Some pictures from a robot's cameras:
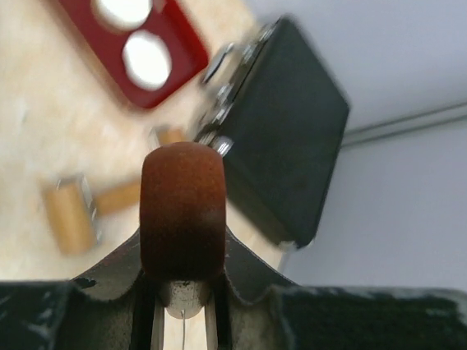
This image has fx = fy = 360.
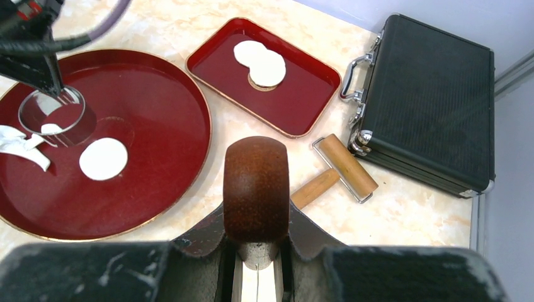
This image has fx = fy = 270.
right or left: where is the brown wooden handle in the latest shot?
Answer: right
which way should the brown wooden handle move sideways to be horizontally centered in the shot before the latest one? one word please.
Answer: right
